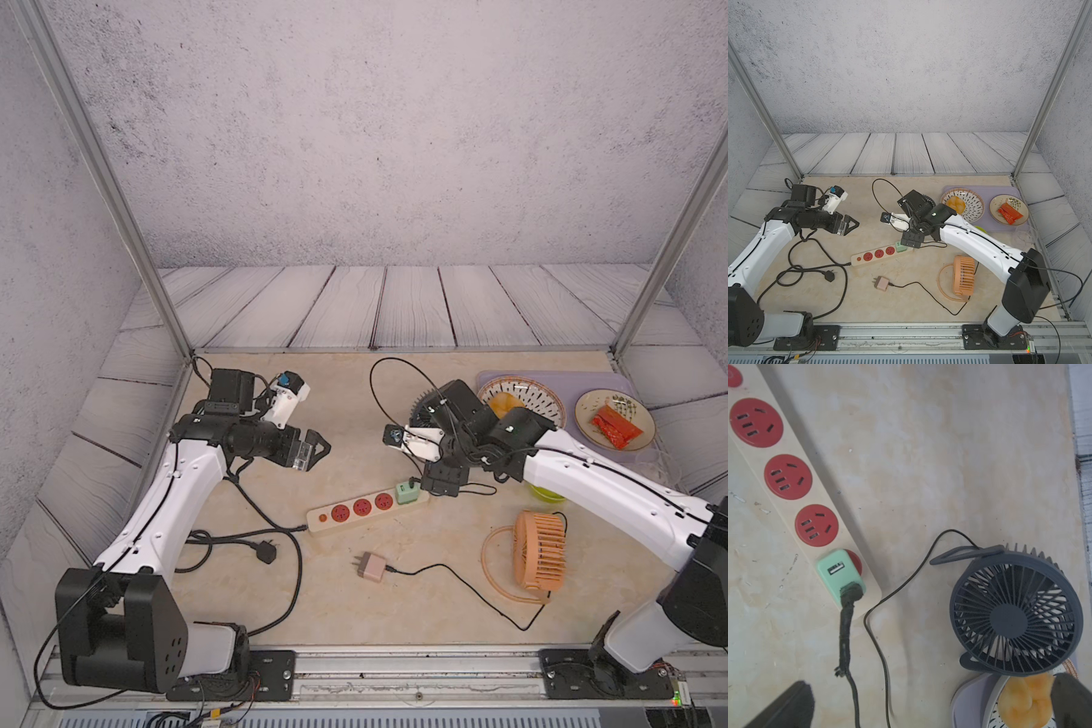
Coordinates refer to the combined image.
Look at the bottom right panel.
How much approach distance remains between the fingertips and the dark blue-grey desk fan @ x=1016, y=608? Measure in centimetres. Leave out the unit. 12.1
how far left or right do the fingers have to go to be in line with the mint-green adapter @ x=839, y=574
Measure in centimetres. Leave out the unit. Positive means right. -6.6
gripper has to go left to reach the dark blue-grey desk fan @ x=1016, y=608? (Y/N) N.
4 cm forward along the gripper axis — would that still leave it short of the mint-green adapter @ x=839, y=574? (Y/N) Y.
